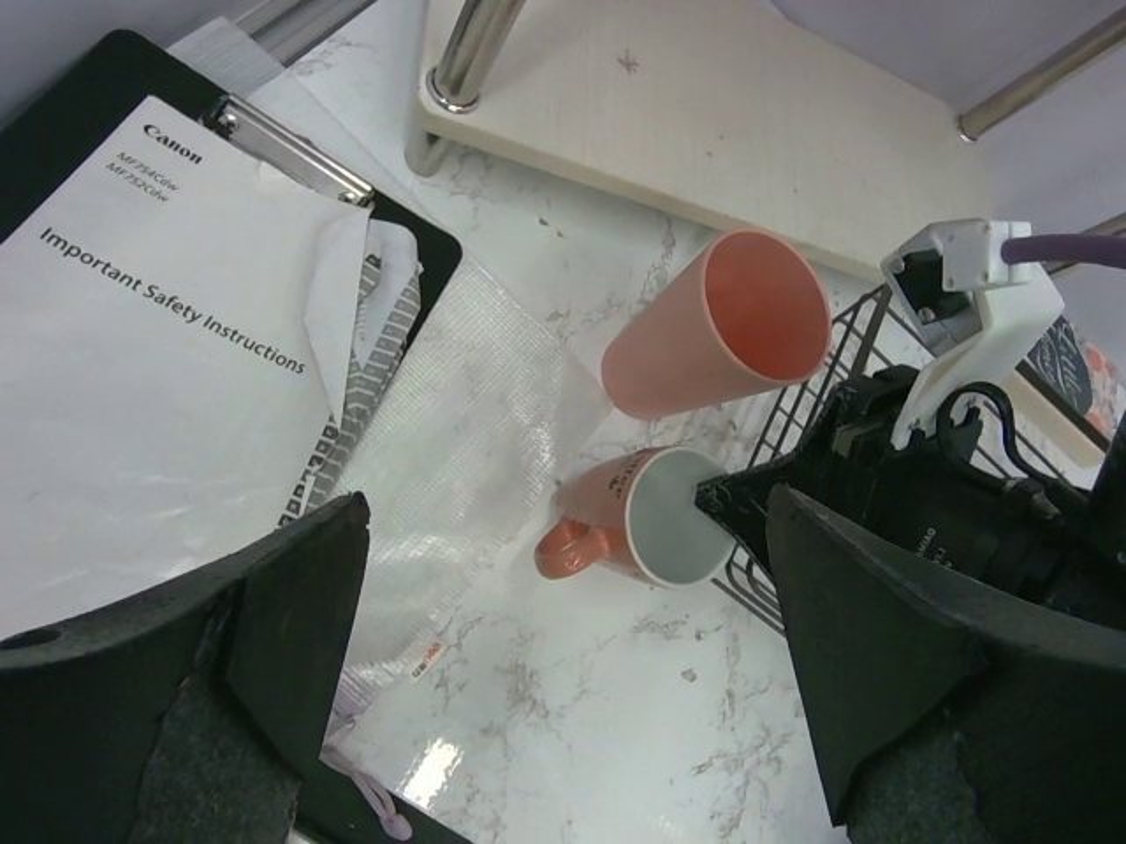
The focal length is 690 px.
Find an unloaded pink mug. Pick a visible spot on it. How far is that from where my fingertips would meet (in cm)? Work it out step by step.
Where the fingertips would meet: pixel (565, 511), depth ≈ 14.9 cm
Unloaded pink mug: pixel (620, 493), depth ≈ 31.9 cm
Forward = object depth - fingertip depth = 31.9 - 14.9 = 17.0 cm
Right of the fingertips ≈ 2.3 cm
Down from the fingertips ≈ 1.3 cm
Total distance = √(forward² + right² + down²) = √(17.0² + 2.3² + 1.3²) = 17.2 cm
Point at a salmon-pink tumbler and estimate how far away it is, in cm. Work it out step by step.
Pixel: (760, 326)
Opposite edges: (609, 346), (824, 293)
Size in the image = √((824 - 609)² + (346 - 293)²) = 221 px
Physical size ≈ 13.2 cm
Distance = focal length · physical size / size in the image = 690 · 13.2 / 221 = 41.2 cm
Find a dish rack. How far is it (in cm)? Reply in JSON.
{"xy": [745, 589], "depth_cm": 46.3}
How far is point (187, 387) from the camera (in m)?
0.329
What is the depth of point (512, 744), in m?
0.371
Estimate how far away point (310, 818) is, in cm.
32.4
